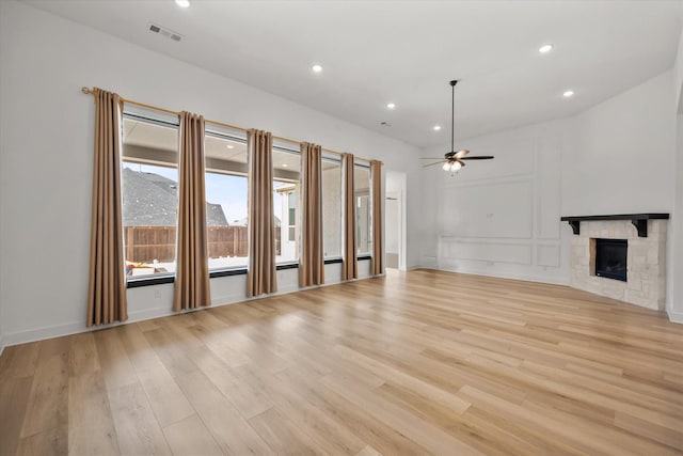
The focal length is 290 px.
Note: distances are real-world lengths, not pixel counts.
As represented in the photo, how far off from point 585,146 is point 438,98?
3.05 meters

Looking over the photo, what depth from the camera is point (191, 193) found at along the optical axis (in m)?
3.89

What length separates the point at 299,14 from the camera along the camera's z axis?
3.06 metres

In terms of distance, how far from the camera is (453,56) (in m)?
3.76

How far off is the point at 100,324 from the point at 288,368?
96.1 inches

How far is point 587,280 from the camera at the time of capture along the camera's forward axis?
5.26m

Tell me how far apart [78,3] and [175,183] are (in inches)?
78.7

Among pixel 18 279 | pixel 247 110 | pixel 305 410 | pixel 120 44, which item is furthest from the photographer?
pixel 247 110

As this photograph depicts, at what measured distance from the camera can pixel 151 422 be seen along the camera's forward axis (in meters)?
1.72

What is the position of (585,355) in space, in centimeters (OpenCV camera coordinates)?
(222, 116, 263)

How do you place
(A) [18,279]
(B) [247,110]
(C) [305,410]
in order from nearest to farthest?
(C) [305,410] → (A) [18,279] → (B) [247,110]

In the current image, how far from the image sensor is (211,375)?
2271mm

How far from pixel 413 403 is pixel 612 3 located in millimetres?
4143

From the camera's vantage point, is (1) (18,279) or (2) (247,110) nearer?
(1) (18,279)

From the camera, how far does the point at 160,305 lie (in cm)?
373

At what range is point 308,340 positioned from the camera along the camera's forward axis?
9.79 ft

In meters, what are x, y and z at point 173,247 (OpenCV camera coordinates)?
(-2.29, 0.26, 3.94)

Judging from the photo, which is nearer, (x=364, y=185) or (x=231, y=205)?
(x=231, y=205)

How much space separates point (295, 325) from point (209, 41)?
142 inches

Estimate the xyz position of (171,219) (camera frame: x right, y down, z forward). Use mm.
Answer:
(-2320, -116, 3930)

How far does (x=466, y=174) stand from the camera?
7289 millimetres

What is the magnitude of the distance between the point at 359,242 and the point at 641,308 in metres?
4.87
